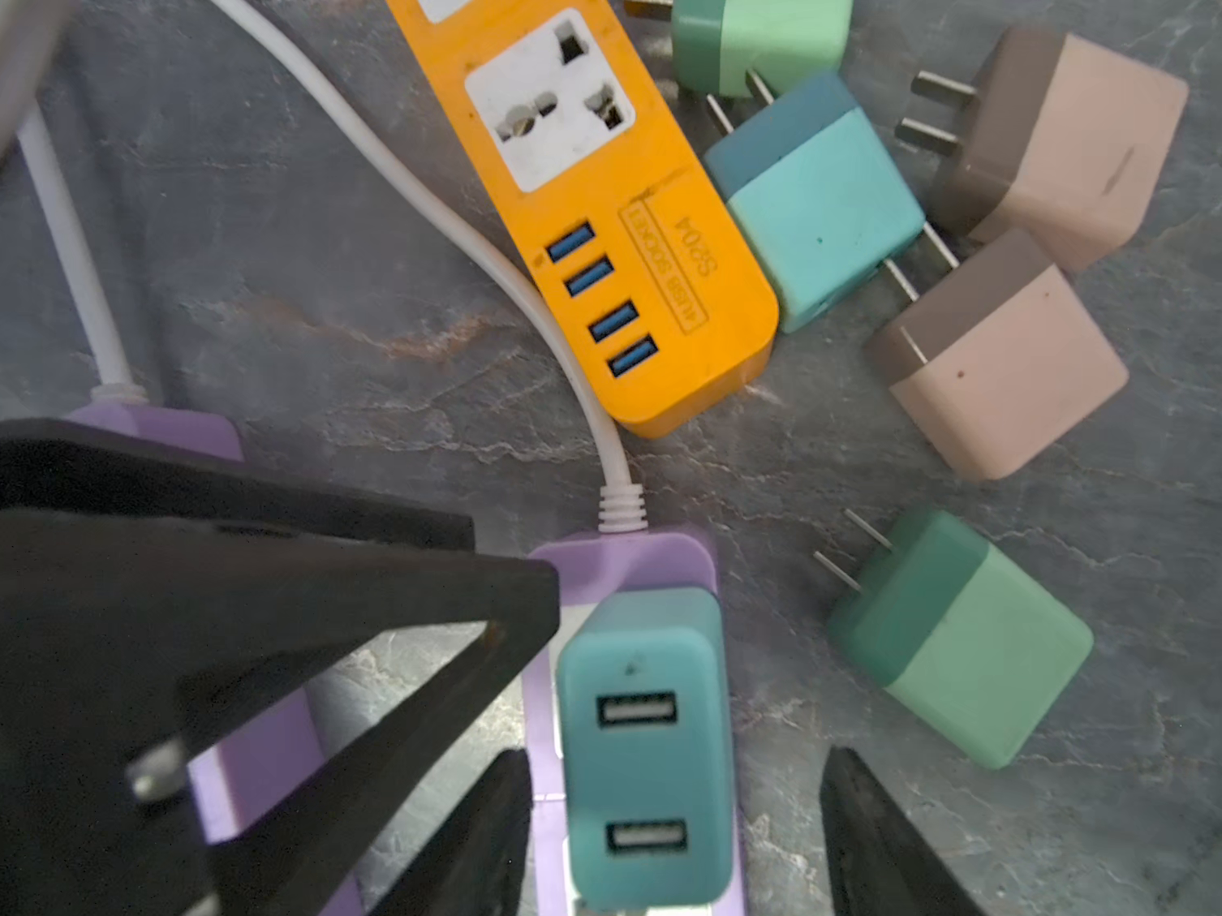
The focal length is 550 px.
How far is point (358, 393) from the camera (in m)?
0.17
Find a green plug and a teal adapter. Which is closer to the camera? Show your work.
Green plug: pixel (950, 626), depth ~ 12.7 cm
Teal adapter: pixel (642, 664), depth ~ 8.5 cm
Comparison: 8.5 < 12.7
Answer: teal adapter
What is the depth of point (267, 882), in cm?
7.5
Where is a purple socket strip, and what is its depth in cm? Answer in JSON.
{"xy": [652, 559], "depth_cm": 13.1}
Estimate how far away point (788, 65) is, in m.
0.14
